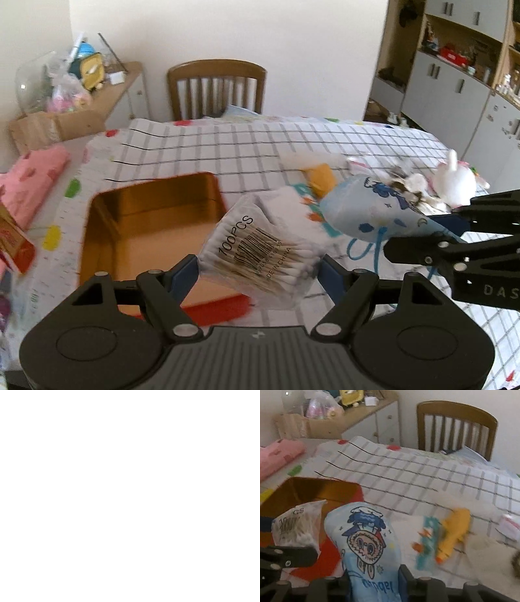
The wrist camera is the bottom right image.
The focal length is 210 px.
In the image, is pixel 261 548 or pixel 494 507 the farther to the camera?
pixel 494 507

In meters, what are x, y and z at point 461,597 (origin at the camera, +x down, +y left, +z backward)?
(0.043, -0.032, -0.084)

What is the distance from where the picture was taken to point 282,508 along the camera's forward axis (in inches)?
16.90

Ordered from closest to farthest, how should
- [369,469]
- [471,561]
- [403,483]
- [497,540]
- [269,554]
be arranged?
[269,554], [471,561], [497,540], [403,483], [369,469]

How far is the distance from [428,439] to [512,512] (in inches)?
36.23

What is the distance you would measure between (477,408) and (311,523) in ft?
3.338

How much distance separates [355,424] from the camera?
83.3 cm

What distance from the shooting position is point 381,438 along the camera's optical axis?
1.082 metres

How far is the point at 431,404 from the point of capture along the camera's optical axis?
3.519 feet

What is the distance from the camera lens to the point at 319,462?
2.007ft

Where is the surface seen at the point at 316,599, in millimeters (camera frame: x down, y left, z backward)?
(38, 27, -71)

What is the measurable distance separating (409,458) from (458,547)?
0.313 metres

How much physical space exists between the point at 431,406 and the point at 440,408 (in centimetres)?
4.6

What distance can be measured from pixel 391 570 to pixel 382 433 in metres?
1.026

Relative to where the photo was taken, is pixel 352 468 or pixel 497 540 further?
pixel 352 468

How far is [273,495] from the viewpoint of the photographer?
0.399 meters

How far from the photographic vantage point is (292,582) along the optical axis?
297 mm

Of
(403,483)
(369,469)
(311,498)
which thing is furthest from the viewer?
(369,469)

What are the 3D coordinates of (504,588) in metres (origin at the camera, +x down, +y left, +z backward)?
(0.127, -0.168, -0.260)

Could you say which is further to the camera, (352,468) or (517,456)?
(517,456)

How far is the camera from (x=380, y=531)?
13.3cm

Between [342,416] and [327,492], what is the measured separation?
57.5cm

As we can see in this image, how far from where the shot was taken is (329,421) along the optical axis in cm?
73.8
